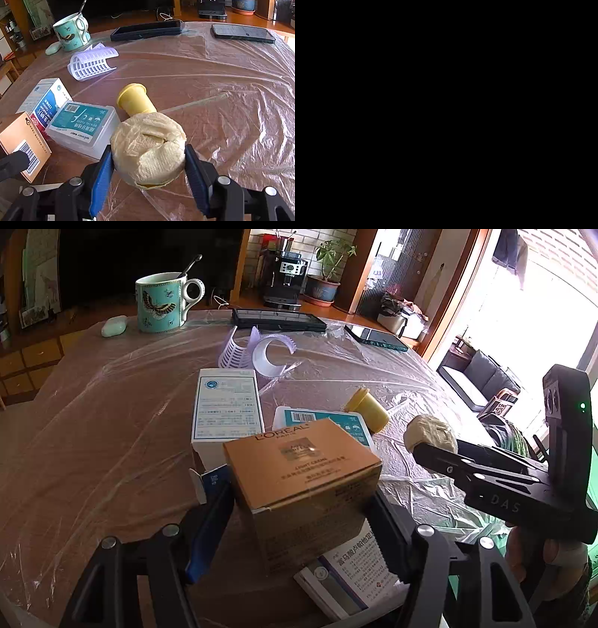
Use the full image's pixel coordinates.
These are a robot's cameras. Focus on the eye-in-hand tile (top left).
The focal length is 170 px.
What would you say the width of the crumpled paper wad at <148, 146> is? 5.1 cm
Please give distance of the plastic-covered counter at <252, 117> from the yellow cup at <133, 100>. 13.4 cm
